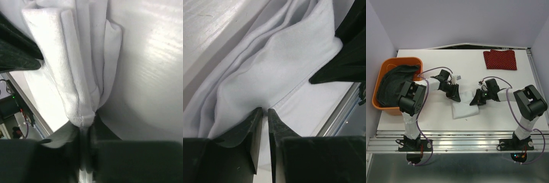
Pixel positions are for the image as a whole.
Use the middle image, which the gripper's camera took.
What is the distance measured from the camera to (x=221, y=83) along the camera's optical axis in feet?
0.363

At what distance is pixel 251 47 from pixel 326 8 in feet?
0.237

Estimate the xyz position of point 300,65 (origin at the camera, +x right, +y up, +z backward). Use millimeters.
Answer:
(26, 26, -155)

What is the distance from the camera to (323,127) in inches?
13.59

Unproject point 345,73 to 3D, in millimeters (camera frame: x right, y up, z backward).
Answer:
(80, 20, -176)

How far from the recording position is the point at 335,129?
15.87 inches

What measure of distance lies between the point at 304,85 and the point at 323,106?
0.109m

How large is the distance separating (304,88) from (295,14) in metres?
0.095

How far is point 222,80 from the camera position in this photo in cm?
11.2

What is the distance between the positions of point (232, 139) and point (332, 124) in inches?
13.27

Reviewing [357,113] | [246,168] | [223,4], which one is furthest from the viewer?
[357,113]

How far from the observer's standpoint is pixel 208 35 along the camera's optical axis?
98 mm

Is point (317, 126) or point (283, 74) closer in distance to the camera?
point (283, 74)

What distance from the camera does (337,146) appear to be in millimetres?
33

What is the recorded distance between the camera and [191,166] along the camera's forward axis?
31 mm

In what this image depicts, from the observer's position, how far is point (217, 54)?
10.7cm

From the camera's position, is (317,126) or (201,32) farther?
(317,126)
